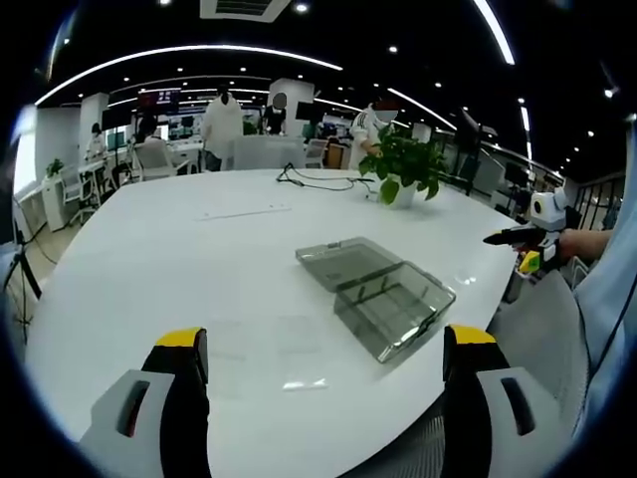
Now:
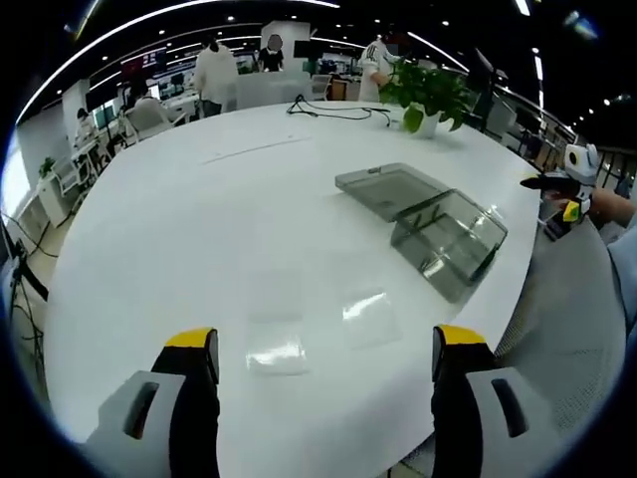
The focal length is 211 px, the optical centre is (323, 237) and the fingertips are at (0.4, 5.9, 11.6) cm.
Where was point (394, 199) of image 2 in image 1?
[343, 272]
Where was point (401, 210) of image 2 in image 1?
[340, 283]
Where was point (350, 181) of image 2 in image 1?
[308, 255]
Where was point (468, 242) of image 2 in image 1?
[415, 309]
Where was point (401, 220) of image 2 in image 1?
[340, 292]
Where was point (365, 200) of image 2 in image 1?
[315, 273]
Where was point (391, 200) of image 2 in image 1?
[340, 273]
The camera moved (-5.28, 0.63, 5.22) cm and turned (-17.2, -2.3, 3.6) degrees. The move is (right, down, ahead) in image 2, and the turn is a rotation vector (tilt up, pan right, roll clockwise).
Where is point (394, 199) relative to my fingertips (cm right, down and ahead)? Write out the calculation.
Same point in image 1: (343, 272)
Lens distortion: too large to triangulate
Estimated depth ≈ 27.7 cm
Right of the camera ≈ 9.9 cm
Down from the camera ≈ -5.3 cm
Offset = (right, down, depth) - fingertips = (9.9, -5.3, 27.7) - (0.4, 5.9, 11.6) = (9.5, -11.2, 16.1) cm
Would the fingertips close on that exact spot? no
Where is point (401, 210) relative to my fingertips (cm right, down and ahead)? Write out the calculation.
Same point in image 1: (340, 283)
Lens distortion: too large to triangulate
Estimated depth ≈ 25.7 cm
Right of the camera ≈ 10.1 cm
Down from the camera ≈ -3.5 cm
Offset = (right, down, depth) - fingertips = (10.1, -3.5, 25.7) - (0.4, 5.9, 11.6) = (9.7, -9.4, 14.1) cm
Would the fingertips close on that exact spot? no
